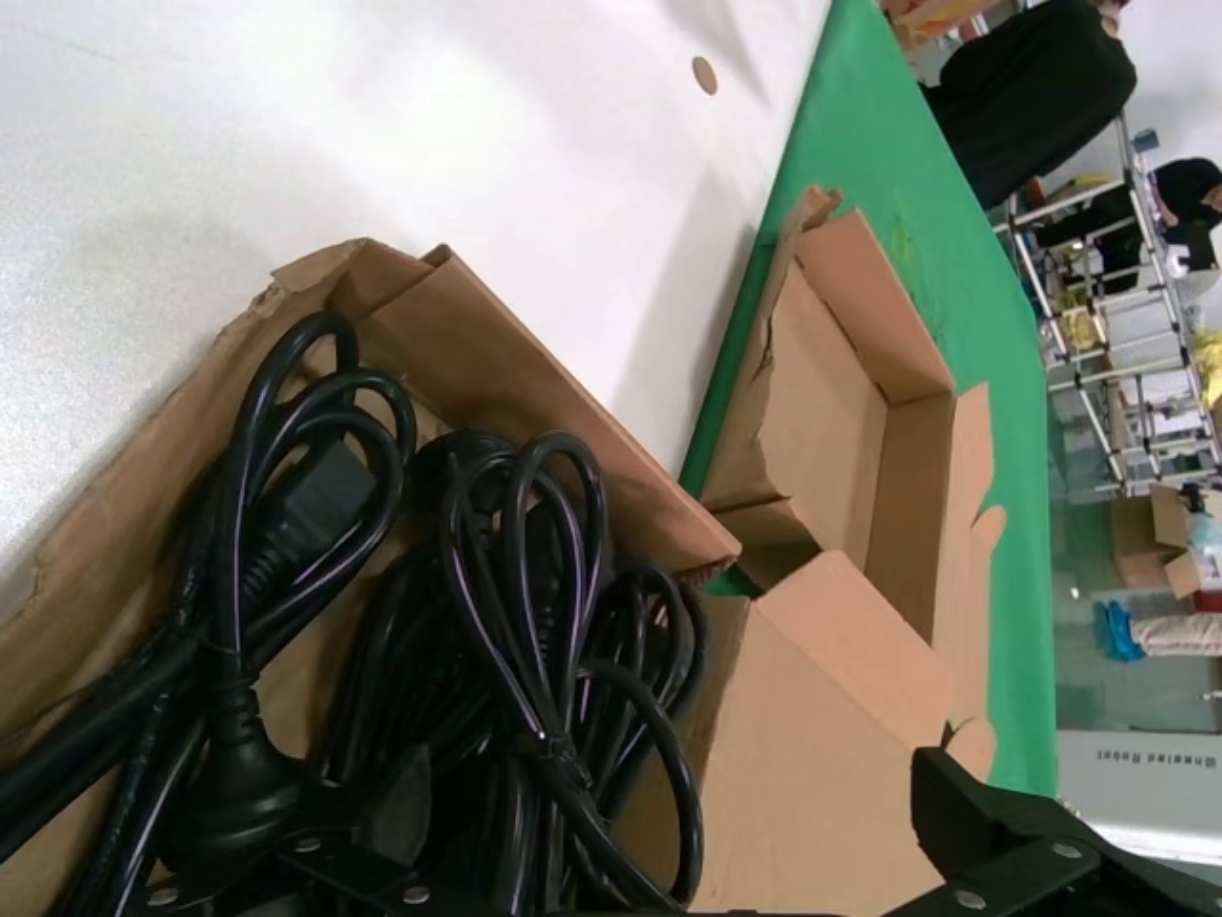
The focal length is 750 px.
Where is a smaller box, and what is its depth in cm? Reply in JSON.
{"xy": [1152, 539], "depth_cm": 468.7}
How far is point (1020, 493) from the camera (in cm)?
82.0
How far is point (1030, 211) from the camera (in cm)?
434.2
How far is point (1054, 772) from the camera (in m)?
0.705
